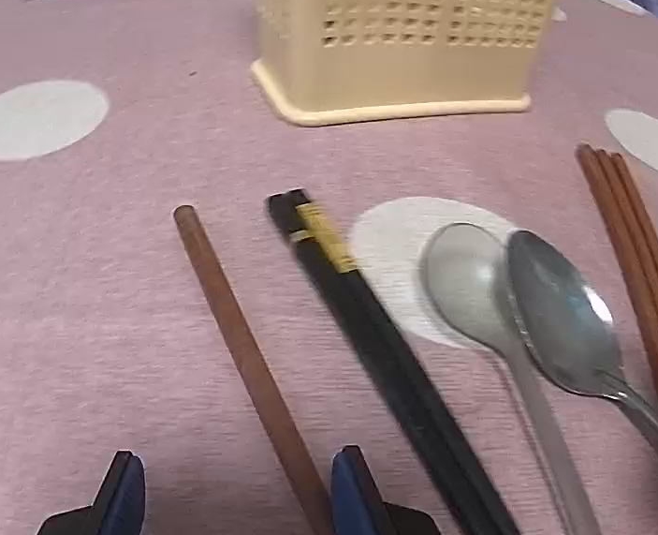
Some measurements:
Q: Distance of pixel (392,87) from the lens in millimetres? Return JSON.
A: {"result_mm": 240}
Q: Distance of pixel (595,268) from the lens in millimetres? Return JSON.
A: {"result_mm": 197}
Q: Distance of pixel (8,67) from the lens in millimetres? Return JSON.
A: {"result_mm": 262}
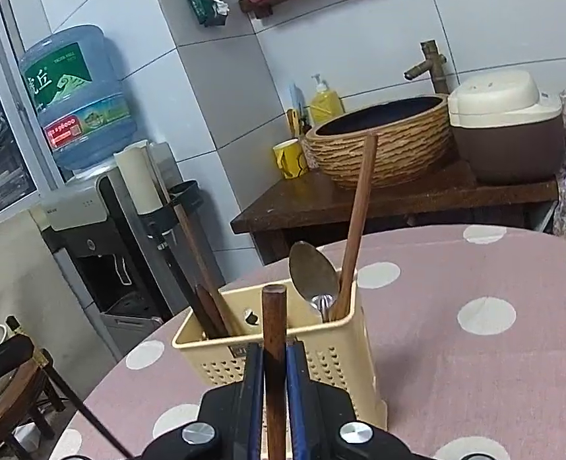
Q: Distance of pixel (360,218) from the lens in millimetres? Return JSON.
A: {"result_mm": 279}
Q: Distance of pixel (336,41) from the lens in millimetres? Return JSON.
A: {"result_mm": 1157}
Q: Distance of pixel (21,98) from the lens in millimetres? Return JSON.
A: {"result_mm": 1053}
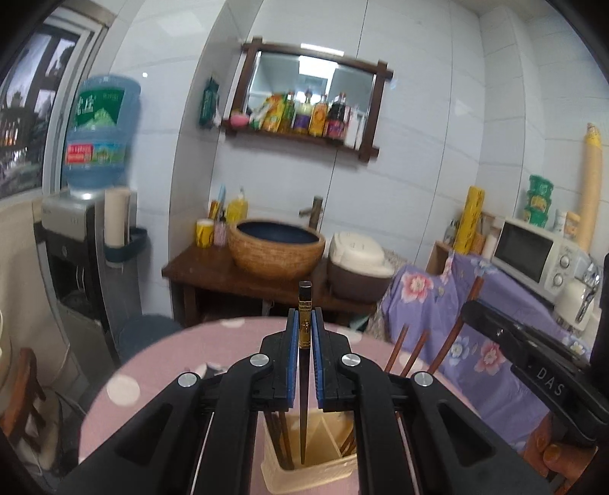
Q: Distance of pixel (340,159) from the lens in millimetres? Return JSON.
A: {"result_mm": 1070}
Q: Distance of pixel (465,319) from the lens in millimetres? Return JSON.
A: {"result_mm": 135}
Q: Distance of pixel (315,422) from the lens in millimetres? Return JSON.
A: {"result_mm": 223}
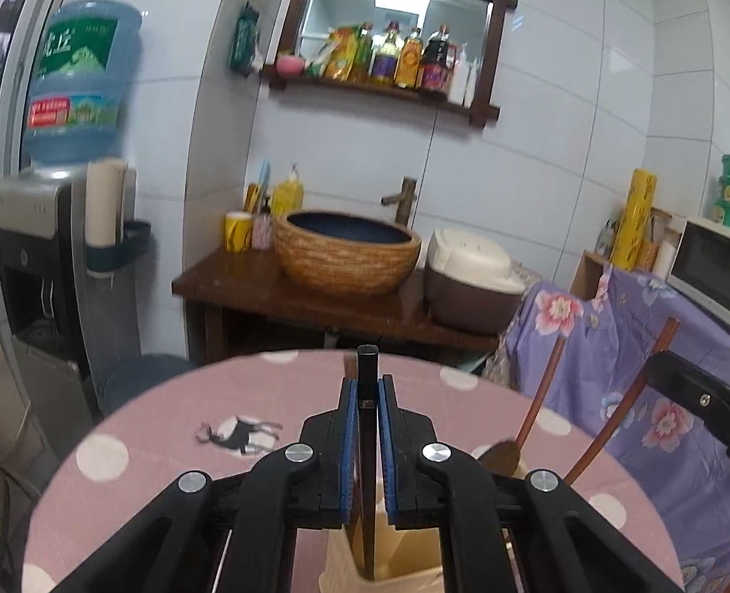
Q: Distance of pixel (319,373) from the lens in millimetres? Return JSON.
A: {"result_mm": 534}
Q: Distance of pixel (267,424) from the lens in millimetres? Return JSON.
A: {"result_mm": 411}
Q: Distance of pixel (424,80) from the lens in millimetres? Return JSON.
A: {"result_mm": 858}
